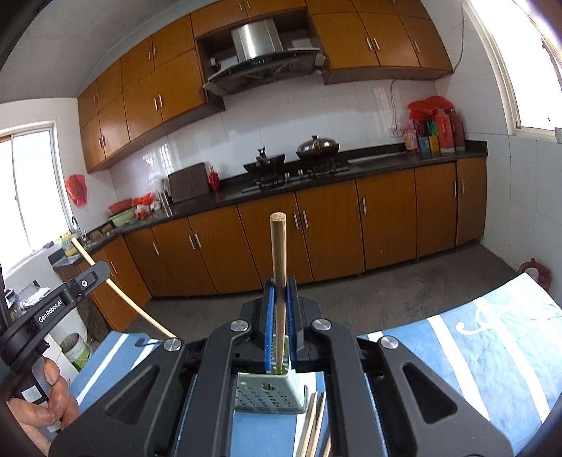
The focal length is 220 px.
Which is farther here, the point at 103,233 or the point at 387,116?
the point at 103,233

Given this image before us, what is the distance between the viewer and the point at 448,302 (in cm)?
97.1

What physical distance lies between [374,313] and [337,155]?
1280 millimetres

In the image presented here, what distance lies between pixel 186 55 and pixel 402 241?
7.126 feet

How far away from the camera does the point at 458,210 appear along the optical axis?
3.964 ft

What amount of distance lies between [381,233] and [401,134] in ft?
3.261

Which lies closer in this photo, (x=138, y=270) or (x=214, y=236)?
(x=214, y=236)

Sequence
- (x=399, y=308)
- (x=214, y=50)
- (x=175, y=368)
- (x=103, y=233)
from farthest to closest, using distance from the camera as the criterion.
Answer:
(x=103, y=233), (x=214, y=50), (x=399, y=308), (x=175, y=368)

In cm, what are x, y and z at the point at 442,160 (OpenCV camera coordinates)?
(110.0, -45.9, 111.9)

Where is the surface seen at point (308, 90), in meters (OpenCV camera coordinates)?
(0.234, -1.170, 1.573)

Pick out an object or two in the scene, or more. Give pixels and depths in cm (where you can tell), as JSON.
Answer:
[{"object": "upright chopstick", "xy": [278, 260]}, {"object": "basket", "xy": [269, 392], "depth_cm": 21.8}]

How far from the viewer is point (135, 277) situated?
5.346 ft

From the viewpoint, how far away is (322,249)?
143.2 cm

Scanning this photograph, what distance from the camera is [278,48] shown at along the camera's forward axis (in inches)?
47.12

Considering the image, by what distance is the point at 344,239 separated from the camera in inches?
54.88

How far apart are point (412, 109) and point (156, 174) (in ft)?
8.406

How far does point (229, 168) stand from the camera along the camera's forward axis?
6.146 feet

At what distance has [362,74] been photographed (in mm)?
1298
